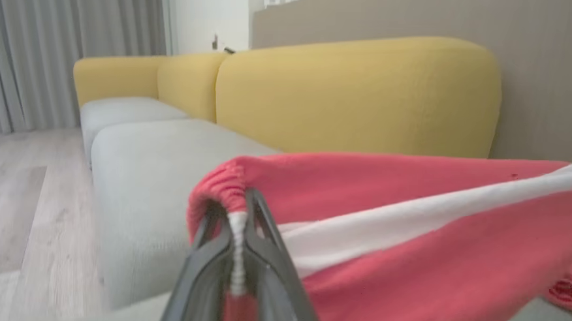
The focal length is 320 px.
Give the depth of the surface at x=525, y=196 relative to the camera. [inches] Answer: 6.2 inches
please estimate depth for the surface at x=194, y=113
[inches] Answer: 69.4 inches
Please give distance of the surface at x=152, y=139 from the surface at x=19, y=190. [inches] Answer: 38.6 inches
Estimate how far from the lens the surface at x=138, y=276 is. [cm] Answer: 49.5 centimetres
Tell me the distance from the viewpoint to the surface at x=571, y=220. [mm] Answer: 169 millimetres
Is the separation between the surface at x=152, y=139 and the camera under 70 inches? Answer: yep
